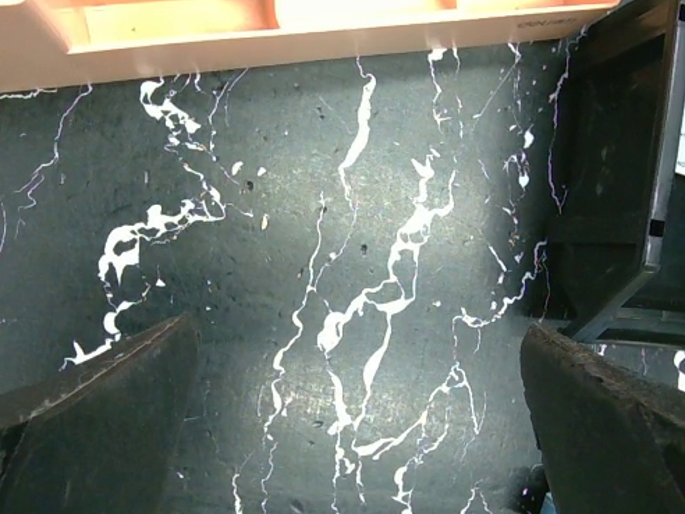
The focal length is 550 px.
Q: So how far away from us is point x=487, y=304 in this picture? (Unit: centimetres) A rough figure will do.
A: Looks like 29 cm.
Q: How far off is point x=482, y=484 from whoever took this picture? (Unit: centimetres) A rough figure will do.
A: The camera is 29 cm from point x=482, y=484.
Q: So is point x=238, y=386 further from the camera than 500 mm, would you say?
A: No.
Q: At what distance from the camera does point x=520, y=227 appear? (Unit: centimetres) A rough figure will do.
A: Point x=520, y=227 sits about 29 cm away.
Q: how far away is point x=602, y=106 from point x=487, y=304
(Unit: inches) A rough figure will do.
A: Approximately 4 in.
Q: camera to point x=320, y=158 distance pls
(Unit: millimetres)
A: The camera is 270 mm from point x=320, y=158.
